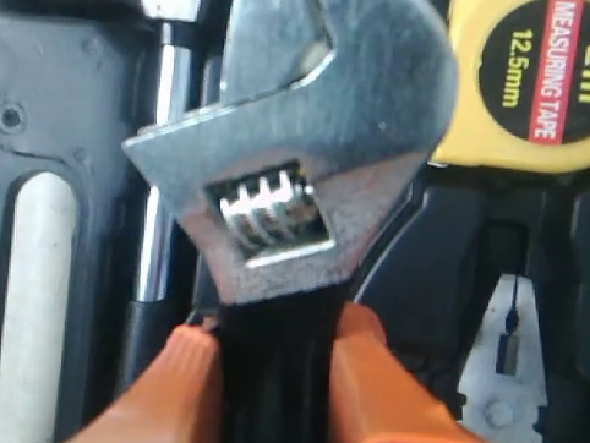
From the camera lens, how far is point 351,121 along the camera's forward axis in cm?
9.2

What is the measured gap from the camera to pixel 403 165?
94 millimetres

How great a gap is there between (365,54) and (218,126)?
2.5cm

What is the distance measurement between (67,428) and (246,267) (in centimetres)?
9.7

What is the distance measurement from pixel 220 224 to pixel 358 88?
1.28 inches

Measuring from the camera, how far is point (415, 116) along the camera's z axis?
91 millimetres

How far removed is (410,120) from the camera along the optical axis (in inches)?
3.60

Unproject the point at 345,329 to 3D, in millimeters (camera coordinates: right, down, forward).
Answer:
(9, 19, 107)

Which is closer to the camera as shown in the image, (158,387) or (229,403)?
(158,387)

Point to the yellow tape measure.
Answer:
(550, 59)

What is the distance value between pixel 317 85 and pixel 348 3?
0.041 feet

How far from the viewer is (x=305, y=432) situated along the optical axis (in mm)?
115

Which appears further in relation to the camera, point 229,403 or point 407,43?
point 229,403

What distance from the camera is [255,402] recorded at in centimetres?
11.4

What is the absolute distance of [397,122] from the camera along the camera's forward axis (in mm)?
92

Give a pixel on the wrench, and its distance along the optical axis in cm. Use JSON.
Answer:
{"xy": [305, 107], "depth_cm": 9.1}

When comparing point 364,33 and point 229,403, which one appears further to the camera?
point 229,403

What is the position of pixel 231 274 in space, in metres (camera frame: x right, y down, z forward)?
(-0.011, 0.009, 0.107)

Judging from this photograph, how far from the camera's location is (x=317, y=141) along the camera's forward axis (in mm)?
93
